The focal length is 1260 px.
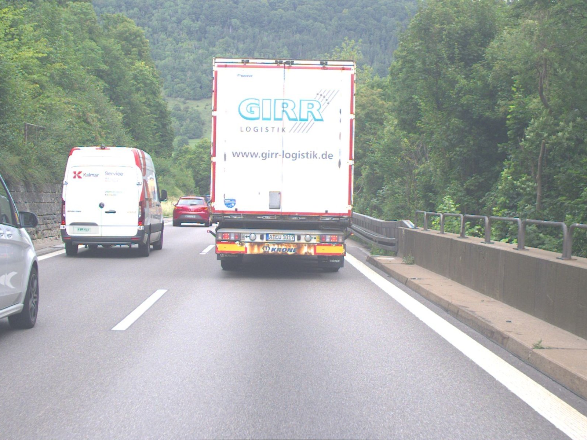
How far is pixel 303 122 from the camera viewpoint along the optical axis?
71.2 ft

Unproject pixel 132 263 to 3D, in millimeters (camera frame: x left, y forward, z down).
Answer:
(3375, 26431, 910)

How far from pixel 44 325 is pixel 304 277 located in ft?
31.4

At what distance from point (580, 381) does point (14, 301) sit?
5.64 m

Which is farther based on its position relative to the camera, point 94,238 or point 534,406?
point 94,238

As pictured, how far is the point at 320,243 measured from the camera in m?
22.0

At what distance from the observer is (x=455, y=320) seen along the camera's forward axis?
15.6 metres

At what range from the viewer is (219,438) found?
25.9 feet

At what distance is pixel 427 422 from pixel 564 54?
28.0m

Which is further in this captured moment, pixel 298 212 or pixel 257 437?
pixel 298 212

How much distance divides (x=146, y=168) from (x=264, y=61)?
7.15 m

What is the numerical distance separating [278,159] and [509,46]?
26.9 m

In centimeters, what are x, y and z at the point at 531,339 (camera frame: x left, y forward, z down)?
(-234, 1237, 117)

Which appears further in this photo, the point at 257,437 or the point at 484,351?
the point at 484,351

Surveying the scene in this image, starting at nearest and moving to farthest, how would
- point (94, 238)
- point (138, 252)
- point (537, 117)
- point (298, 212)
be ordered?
point (298, 212) < point (94, 238) < point (138, 252) < point (537, 117)

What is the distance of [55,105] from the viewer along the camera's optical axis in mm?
41801

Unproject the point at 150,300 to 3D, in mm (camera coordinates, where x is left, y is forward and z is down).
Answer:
(2011, 17702, 1124)

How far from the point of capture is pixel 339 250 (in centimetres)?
2196

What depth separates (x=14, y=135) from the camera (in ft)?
99.6

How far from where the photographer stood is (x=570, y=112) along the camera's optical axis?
118 feet

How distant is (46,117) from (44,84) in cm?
289

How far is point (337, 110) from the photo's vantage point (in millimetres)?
21681

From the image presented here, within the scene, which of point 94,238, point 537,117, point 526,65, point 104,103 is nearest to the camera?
point 94,238
